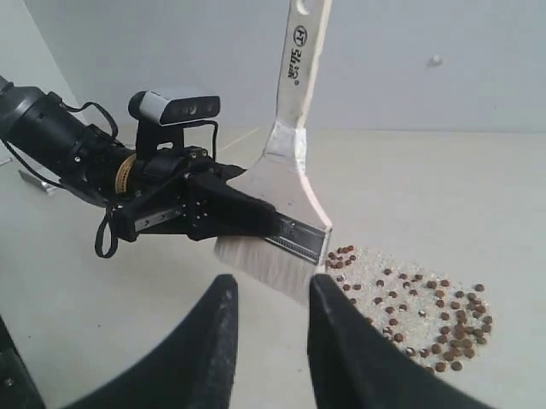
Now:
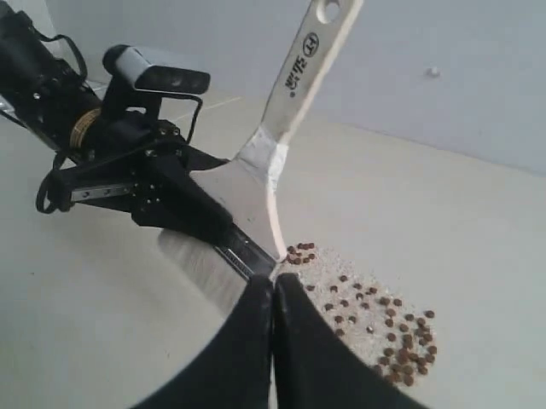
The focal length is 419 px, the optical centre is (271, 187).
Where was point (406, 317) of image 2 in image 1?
[456, 295]
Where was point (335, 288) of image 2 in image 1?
[381, 282]
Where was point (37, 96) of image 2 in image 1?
[77, 159]
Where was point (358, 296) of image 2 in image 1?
[405, 284]
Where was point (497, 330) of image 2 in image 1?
out of view
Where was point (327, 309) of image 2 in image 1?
[376, 303]
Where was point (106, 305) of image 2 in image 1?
hidden
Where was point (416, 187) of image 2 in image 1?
[443, 172]
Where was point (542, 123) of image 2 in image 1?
out of view
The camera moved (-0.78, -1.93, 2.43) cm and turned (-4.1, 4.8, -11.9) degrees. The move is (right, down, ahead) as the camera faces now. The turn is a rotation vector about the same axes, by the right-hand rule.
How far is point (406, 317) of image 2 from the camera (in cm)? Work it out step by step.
Match in image 1: (456, 295)
Lens distortion: small
Without the rotation = (456, 295) rotated by (4.1, -4.8, 11.9) degrees = (391, 291)
Parallax in y = 291 - 317 = -26 px
Pixels from centre = 291 - 187 = 104 px
Depth = (focal length × move down - pixels from centre × move ahead) / parallax = (419 × (-1.93) - 104 × 2.43) / (-26) = (-808.67 - 252.72) / (-26) = -1061.39 / (-26) = 40.8 cm
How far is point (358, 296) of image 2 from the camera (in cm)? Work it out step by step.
Match in image 1: (405, 284)
Lens distortion: small
Without the rotation = (405, 284) rotated by (4.1, -4.8, 11.9) degrees = (347, 272)
Parallax in y = 272 - 296 = -24 px
Pixels from centre = 272 - 187 = 85 px
Depth = (focal length × move down - pixels from centre × move ahead) / parallax = (419 × (-1.93) - 85 × 2.43) / (-24) = (-808.67 - 206.55) / (-24) = -1015.22 / (-24) = 42.3 cm
